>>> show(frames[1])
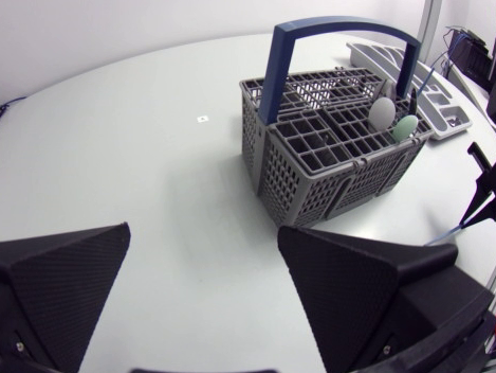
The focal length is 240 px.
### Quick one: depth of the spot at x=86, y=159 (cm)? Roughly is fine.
33 centimeters.

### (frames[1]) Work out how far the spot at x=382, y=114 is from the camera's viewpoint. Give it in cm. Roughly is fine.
21 centimeters.

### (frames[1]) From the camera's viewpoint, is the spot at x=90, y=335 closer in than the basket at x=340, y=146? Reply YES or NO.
YES.

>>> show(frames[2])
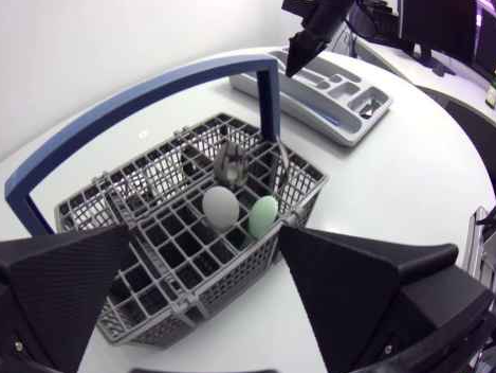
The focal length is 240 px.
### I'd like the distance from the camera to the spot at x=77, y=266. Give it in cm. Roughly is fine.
6 centimeters.

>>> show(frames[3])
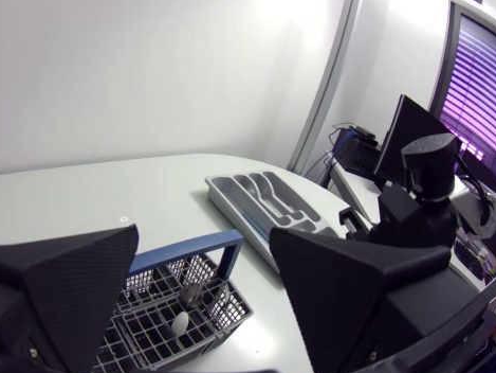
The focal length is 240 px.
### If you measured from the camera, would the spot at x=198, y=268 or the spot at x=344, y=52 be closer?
The spot at x=198, y=268.

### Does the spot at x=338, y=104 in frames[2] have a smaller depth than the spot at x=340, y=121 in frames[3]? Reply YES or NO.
YES.

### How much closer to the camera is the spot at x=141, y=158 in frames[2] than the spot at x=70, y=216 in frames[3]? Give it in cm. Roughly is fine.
21 centimeters.

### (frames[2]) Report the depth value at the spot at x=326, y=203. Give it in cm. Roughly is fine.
34 centimeters.

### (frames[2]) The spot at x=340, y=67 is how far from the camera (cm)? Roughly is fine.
57 centimeters.

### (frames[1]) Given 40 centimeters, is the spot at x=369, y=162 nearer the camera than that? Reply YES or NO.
YES.

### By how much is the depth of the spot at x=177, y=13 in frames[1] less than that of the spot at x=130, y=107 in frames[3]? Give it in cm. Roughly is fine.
10 centimeters.

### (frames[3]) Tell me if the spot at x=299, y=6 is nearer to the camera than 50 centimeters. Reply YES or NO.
NO.

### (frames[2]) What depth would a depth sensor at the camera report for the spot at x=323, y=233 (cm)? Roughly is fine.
8 centimeters.

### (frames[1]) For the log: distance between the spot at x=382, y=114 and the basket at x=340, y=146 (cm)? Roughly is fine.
7 centimeters.

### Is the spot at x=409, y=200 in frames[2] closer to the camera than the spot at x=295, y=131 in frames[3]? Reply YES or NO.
YES.

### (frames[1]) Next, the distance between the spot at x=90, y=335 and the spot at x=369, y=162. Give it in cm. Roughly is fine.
22 centimeters.

